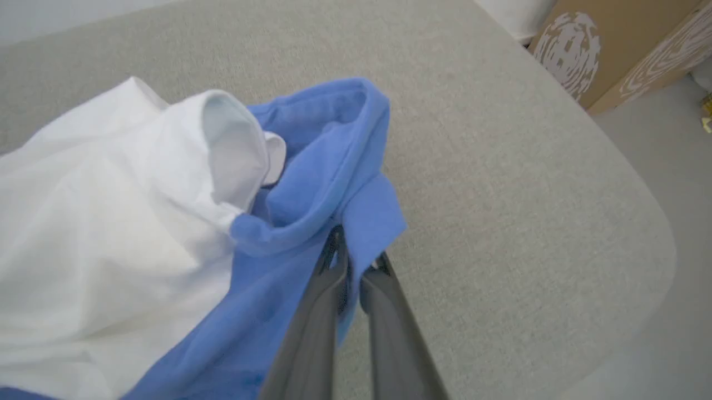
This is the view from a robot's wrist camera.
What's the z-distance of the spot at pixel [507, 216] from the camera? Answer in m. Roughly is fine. 0.20 metres
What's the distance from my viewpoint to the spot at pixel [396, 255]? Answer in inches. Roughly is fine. 7 inches
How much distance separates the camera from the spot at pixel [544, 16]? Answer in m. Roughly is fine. 0.71 metres
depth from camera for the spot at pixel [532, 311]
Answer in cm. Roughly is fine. 17 centimetres
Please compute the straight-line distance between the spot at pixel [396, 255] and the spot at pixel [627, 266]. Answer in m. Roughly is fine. 0.17 metres
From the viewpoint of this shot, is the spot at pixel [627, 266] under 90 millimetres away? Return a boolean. False
